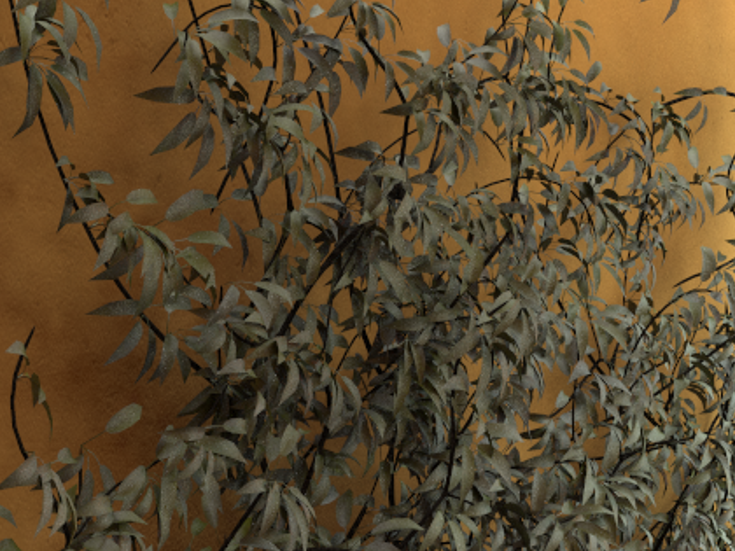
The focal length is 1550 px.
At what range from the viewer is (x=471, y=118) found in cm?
284

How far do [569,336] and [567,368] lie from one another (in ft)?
1.45

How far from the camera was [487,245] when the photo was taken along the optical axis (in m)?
2.60

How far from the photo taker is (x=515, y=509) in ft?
7.72

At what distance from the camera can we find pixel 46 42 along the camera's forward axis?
91.4 inches

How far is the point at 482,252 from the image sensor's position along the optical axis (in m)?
2.64

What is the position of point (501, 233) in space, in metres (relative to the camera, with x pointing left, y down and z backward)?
(-0.27, -0.08, -3.19)

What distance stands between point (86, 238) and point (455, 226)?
609 mm

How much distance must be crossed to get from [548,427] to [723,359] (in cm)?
44

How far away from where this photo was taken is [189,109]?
2537 mm

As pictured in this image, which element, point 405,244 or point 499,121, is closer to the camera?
point 405,244

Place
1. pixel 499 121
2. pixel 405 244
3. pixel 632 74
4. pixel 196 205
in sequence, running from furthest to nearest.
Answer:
pixel 632 74 → pixel 499 121 → pixel 405 244 → pixel 196 205

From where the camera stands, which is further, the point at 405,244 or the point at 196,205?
the point at 405,244

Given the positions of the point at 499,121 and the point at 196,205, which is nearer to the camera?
the point at 196,205

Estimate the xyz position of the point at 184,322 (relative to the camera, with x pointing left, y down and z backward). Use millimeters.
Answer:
(296, 78, -2533)

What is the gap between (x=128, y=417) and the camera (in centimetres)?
209

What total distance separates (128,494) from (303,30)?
36.7 inches

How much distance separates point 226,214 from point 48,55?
1.39ft

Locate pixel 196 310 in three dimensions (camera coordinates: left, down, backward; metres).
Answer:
(0.23, 0.05, -2.10)

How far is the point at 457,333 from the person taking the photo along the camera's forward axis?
2590mm

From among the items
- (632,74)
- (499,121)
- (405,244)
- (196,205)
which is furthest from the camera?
(632,74)

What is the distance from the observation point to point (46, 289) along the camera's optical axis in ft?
7.63

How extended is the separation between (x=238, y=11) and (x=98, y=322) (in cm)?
57
